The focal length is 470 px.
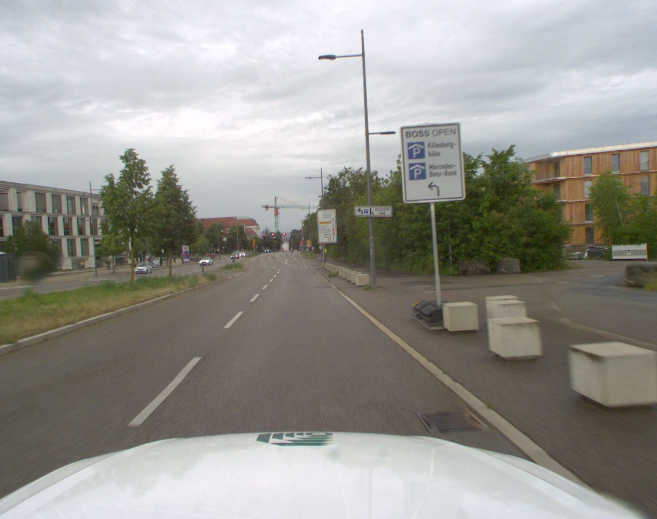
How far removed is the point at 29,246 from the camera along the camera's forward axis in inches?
2156

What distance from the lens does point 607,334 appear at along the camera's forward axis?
308 inches

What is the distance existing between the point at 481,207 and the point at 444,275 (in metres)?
4.34

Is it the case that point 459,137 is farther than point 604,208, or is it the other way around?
point 604,208

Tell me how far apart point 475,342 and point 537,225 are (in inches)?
686

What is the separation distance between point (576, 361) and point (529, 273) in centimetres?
1806

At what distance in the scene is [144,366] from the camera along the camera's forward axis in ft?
21.6

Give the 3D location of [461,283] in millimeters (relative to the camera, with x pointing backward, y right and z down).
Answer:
(-19038, 5152, 927)

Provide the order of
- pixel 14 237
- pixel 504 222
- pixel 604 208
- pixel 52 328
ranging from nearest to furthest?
pixel 52 328
pixel 504 222
pixel 604 208
pixel 14 237

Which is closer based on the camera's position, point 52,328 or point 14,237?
point 52,328

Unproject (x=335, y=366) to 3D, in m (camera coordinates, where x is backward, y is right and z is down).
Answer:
(-6.52, 0.06, 1.47)

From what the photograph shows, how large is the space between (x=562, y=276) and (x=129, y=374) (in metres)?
17.9

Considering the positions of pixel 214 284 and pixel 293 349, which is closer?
pixel 293 349

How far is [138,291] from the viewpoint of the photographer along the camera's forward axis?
60.2 ft

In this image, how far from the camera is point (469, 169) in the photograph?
24736 millimetres

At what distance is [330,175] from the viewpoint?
67.4m

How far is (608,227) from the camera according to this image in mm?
35305

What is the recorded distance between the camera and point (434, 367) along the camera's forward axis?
6333mm

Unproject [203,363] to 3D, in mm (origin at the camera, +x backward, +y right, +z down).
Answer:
(-6755, -1874, 1510)

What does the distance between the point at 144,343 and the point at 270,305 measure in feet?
20.7

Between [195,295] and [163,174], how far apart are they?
13033mm

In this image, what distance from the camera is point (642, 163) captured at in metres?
63.5

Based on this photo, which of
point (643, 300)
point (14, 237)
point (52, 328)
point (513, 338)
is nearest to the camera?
point (513, 338)
